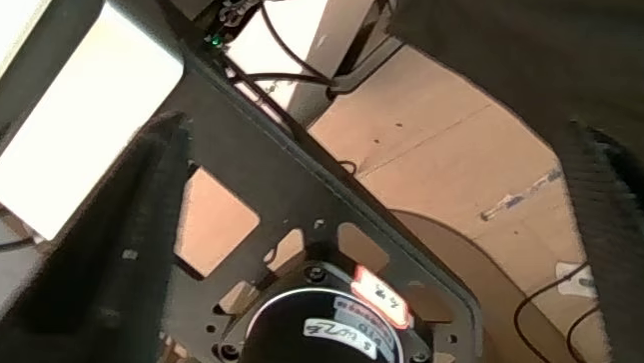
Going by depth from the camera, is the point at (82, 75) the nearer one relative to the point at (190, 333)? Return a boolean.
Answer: true
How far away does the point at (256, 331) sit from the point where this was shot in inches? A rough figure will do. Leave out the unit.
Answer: 13
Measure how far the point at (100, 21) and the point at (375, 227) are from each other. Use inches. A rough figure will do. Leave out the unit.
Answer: 7
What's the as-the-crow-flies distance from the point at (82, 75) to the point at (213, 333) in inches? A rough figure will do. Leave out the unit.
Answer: 6
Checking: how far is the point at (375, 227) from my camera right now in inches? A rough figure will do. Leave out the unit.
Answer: 13
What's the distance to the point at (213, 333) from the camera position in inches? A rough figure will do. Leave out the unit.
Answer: 15
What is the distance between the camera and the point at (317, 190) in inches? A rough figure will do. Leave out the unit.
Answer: 13
